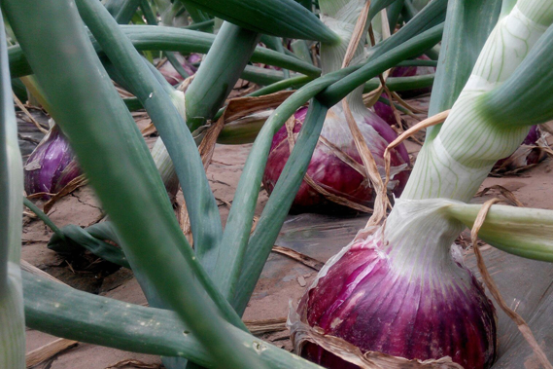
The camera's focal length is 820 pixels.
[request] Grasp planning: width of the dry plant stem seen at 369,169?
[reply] Best guess: 6 mm.
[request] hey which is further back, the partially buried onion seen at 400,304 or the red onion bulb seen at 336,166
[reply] My answer is the red onion bulb.
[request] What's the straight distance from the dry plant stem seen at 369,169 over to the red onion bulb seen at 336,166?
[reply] Straight line: 95 mm.
